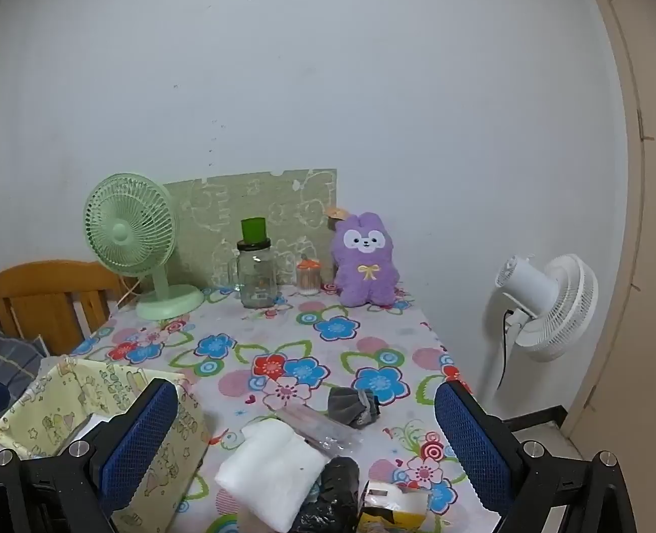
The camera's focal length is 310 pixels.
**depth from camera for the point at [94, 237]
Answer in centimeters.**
about 50.2 cm

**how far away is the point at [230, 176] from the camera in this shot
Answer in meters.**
about 0.707 m

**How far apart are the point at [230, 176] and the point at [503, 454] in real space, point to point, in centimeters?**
about 75.4 cm

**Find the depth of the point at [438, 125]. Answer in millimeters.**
about 689 mm

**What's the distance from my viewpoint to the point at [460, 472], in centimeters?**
about 24.9 cm

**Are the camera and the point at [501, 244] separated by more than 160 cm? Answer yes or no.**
no

